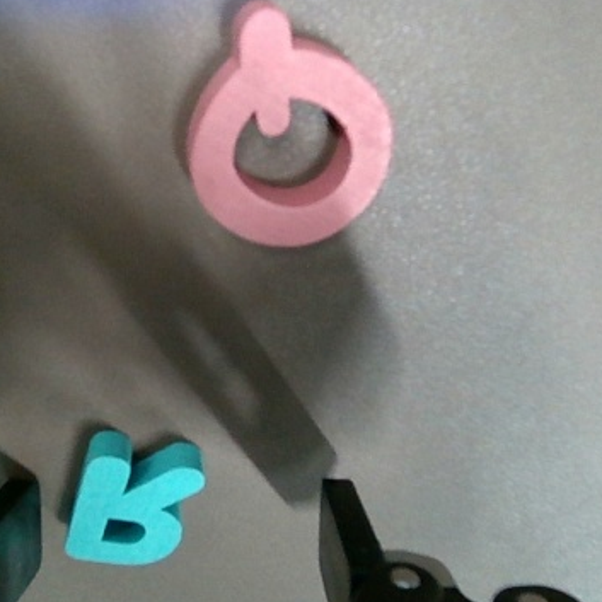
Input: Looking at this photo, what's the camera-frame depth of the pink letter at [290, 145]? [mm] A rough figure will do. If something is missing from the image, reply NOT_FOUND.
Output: About 112mm
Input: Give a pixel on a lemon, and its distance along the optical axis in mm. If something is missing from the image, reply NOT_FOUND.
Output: NOT_FOUND
